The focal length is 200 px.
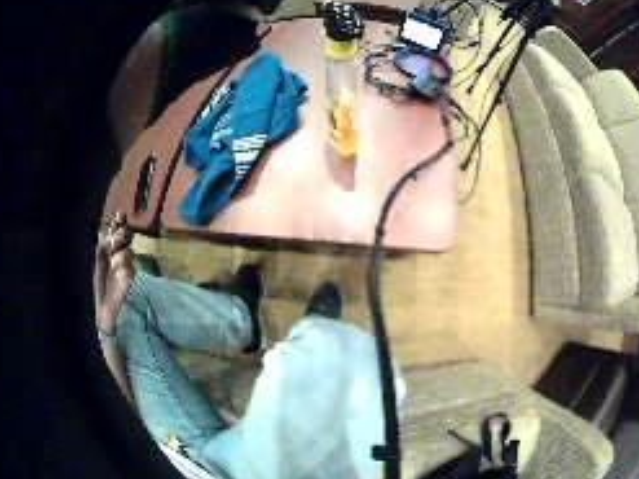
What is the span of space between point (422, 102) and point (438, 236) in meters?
0.307

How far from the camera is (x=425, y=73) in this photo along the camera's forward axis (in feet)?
1.110

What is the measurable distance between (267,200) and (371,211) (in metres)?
0.182

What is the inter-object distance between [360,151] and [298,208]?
0.152 metres

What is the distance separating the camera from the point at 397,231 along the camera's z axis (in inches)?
11.47

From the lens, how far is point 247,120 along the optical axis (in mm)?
330

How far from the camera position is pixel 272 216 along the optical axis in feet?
1.134

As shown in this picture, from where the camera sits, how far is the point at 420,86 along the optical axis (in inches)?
12.73

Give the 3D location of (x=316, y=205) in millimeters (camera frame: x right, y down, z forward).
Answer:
(-6, -56, 332)

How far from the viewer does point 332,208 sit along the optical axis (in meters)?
0.325

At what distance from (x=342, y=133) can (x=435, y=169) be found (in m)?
0.174

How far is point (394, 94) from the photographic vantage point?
34.6cm

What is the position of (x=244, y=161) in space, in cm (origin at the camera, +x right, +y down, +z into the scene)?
(-13.8, -13.2, 33.3)

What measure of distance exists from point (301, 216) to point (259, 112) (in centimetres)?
21.2

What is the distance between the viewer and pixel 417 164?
0.299m

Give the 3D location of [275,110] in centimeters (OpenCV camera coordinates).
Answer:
(-10.1, -24.7, 34.6)

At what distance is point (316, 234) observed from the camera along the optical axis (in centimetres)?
32.3

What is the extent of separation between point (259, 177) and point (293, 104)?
0.520ft
